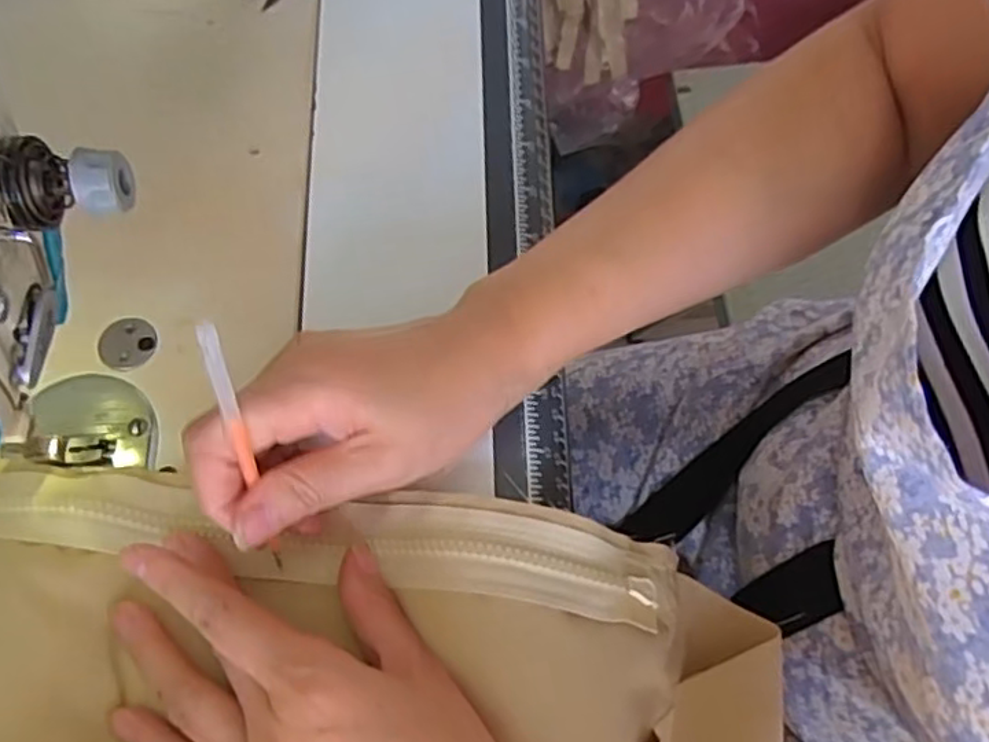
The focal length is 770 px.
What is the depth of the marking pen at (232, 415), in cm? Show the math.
Edges: (202, 323), (253, 486)
Real size across the line of sight ≈ 5.7 cm
Apparent size = √((253 - 202)² + (486 - 323)²) = 171 px
Distance from the camera = focal length × real size / apparent size = 770 × 5.7 / 171 = 25.7 cm
